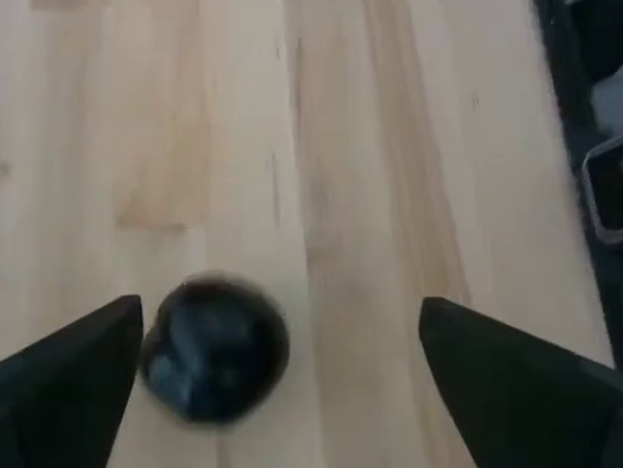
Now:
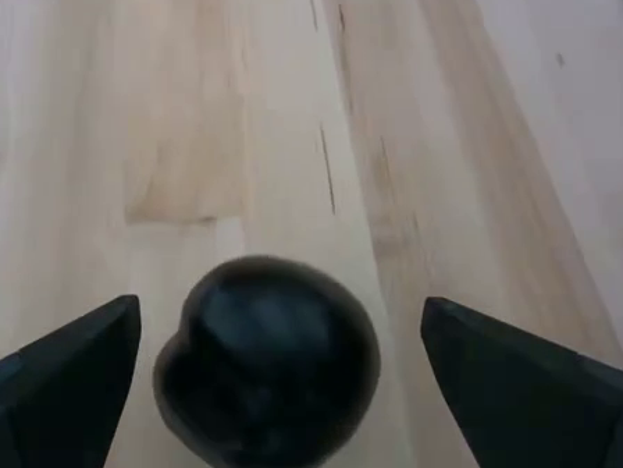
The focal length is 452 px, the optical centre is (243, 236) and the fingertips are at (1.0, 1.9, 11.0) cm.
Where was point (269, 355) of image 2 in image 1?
[210, 354]
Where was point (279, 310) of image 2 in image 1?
[219, 322]
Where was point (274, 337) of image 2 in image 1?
[213, 342]
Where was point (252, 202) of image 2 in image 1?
[213, 215]
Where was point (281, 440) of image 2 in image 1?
[214, 405]
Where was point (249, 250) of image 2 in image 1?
[209, 257]
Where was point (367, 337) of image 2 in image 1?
[281, 338]
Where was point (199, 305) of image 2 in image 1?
[167, 315]
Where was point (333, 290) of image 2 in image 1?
[259, 306]
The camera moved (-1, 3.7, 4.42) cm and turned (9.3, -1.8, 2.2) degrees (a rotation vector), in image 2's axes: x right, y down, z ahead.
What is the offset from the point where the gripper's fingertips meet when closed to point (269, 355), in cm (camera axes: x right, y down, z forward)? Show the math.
Same point in image 1: (210, 354)
Lens distortion: small
With the camera's turn undone = (210, 354) rotated by (-9.3, 1.8, -2.2) degrees = (229, 437)
Disparity in y = 437 − 355 = 82 px
Pixels from centre = 437 − 236 = 201 px
Depth = (focal length × move down − pixels from centre × move ahead) / disparity = (452 × 3.7 − 201 × 4.42) / 82 = (1672.4 − 888.42) / 82 = 783.98 / 82 = 9.6 cm
Right of the camera = (x − centre x) × depth / focal length = (269 − 243) × 9.6 / 452 = 0.6 cm
Down from the camera = (y − centre y) × depth / focal length = (355 − 236) × 9.6 / 452 = 2.5 cm
From the fingertips = (right, down, depth) − fingertips = (0.6, 2.5, 9.6) − (1.0, 1.9, 11.0) = (-0.4, 0.6, -1.4) cm
If I closed now, would that point be between the fingertips? yes
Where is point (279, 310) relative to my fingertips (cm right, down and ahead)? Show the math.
Same point in image 1: (219, 322)
Lens distortion: small
With the camera's turn undone = (219, 322) rotated by (-9.3, 1.8, -2.2) degrees = (237, 402)
Disparity in y = 402 − 310 = 92 px
Pixels from centre = 402 − 236 = 166 px
Depth = (focal length × move down − pixels from centre × move ahead) / disparity = (452 × 3.7 − 166 × 4.42) / 92 = (1672.4 − 733.72) / 92 = 938.68 / 92 = 10.2 cm
Right of the camera = (x − centre x) × depth / focal length = (279 − 243) × 10.2 / 452 = 0.8 cm
Down from the camera = (y − centre y) × depth / focal length = (310 − 236) × 10.2 / 452 = 1.7 cm
From the fingertips = (right, down, depth) − fingertips = (0.8, 1.7, 10.2) − (1.0, 1.9, 11.0) = (-0.2, -0.2, -0.8) cm
If I closed now, would that point be between the fingertips? yes
